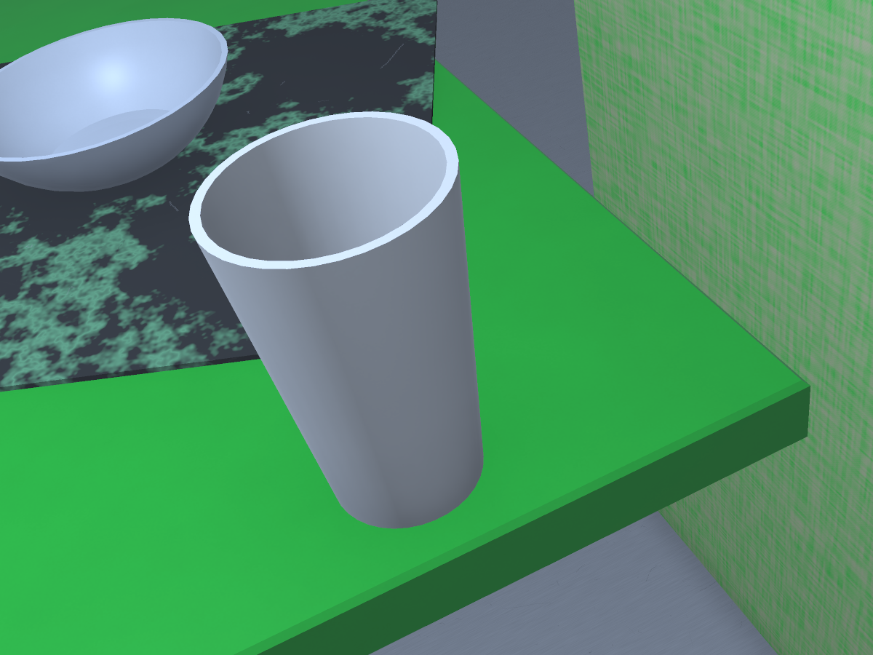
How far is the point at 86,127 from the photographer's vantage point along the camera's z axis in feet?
1.812

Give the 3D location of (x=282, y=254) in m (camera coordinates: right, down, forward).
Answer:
(-0.045, -0.021, 0.307)

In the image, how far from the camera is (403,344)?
0.268 meters

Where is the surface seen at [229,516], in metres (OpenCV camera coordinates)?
(-0.066, 0.060, 0.337)

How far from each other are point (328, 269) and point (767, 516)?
2.962 ft

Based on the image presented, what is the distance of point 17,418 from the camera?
1.291 feet

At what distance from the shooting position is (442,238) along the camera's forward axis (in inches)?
10.20

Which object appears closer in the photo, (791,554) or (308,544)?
(308,544)

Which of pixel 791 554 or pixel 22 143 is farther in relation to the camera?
pixel 791 554

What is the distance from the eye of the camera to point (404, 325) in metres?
0.264

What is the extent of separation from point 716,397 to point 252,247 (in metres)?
0.153

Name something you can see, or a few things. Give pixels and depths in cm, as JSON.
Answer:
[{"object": "cup", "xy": [358, 310], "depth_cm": 25.4}]

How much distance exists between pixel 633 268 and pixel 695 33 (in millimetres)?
489

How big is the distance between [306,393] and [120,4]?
0.508 metres

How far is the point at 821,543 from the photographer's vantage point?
96.6 centimetres

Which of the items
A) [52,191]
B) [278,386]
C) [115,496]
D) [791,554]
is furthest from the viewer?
[791,554]

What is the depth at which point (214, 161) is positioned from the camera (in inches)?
20.02

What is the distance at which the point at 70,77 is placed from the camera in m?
0.557
